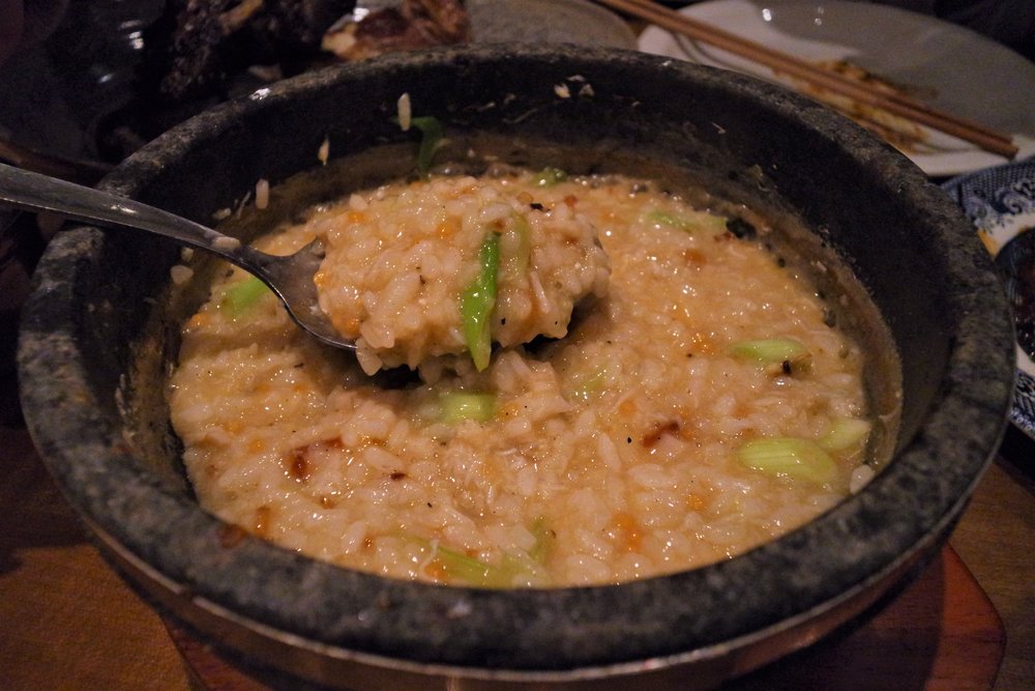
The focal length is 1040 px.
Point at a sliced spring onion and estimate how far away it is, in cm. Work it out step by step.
Position in the image: (481, 304)
Edges: (475, 368), (491, 232)
Size in pixels = √((491 - 475)² + (368 - 232)²) = 137 px
Actual size ≈ 2.8 cm
Distance from the camera = focal length × actual size / size in pixels = 1040 × 2.8 / 137 = 21.3 cm
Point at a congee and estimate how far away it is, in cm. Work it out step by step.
Position in the image: (562, 395)
Edges: (169, 395), (893, 374)
Size in pixels = √((893 - 169)² + (395 - 374)²) = 724 px
Actual size ≈ 15.1 cm
Distance from the camera = focal length × actual size / size in pixels = 1040 × 15.1 / 724 = 21.7 cm
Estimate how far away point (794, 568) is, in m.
0.154
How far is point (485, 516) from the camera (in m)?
0.200
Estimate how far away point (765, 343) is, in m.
0.234
